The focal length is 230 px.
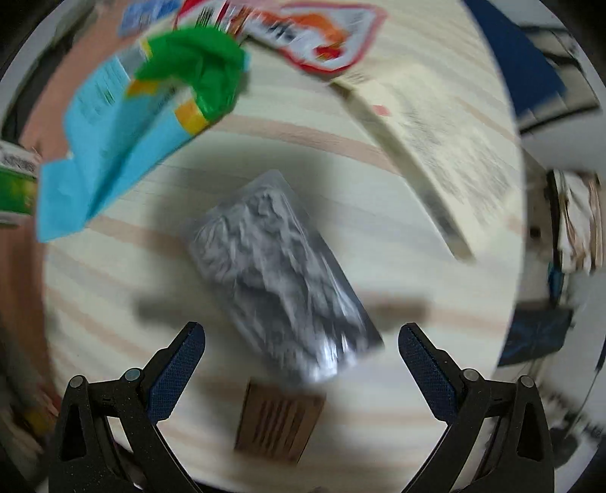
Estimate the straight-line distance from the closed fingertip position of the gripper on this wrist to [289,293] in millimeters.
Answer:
22

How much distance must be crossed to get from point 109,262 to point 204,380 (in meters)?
0.099

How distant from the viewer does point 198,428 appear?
0.121 metres

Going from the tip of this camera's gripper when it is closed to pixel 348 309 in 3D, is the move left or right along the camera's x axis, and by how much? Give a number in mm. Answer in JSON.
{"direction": "right", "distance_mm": 24}

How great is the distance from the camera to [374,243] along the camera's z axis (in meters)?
0.119

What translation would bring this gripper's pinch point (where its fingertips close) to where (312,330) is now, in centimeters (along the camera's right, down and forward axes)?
(0.5, 0.2, -0.9)

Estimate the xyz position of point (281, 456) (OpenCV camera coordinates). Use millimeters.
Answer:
(-14, 141, 123)

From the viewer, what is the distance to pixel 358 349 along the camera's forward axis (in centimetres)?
12.1

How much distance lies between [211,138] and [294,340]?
0.123 metres

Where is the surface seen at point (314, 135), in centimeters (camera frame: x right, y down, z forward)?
(0.7, -6.8, 11.7)

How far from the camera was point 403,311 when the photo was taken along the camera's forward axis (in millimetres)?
121

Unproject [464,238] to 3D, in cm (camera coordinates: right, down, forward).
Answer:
(10.0, -1.2, 11.8)

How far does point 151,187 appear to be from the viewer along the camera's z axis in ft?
0.380

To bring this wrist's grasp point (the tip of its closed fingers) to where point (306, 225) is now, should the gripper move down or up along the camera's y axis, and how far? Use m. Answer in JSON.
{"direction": "up", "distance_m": 0.054}

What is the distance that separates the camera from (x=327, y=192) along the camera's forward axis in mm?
118

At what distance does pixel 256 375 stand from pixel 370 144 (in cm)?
14.6

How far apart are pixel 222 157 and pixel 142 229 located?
0.065 metres

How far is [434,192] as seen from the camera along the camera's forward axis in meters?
0.115

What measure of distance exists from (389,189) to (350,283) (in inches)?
2.18

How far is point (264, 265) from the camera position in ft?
0.390

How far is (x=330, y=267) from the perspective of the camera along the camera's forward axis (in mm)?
120

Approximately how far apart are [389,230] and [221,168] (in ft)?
0.321
